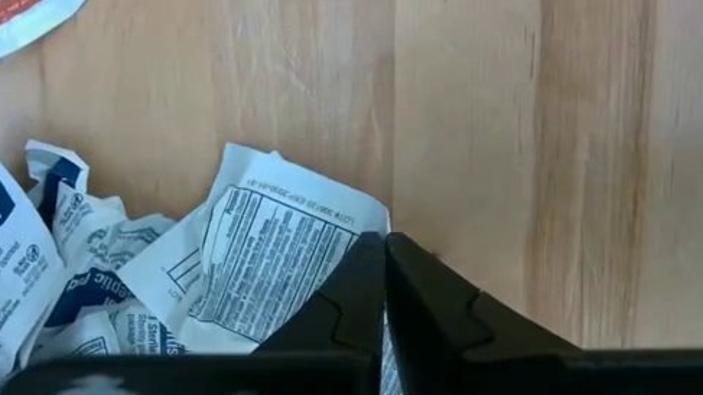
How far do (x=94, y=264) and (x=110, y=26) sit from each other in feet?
0.194

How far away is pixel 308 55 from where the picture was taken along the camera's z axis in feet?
0.355

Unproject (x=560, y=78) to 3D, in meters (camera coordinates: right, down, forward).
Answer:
(0.046, -0.026, 0.103)

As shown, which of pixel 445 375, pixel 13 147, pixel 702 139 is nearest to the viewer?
pixel 445 375

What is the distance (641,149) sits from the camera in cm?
10.4

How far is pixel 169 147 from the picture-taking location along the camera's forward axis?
117 millimetres

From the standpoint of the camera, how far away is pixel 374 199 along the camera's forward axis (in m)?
0.112

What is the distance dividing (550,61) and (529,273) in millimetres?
49

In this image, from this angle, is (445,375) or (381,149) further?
(381,149)

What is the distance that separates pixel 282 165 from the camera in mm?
113

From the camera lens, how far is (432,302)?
0.072 meters

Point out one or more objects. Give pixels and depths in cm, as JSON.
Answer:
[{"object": "boards", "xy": [495, 108], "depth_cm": 10.6}]

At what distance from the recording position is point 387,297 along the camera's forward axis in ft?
0.300

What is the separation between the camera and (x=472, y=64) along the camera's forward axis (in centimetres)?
10.4

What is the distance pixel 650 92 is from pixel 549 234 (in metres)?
0.038

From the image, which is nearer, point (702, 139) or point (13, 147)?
point (702, 139)

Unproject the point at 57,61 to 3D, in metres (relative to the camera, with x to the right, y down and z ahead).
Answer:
(-0.075, -0.035, 0.116)

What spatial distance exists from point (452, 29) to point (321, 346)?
76mm
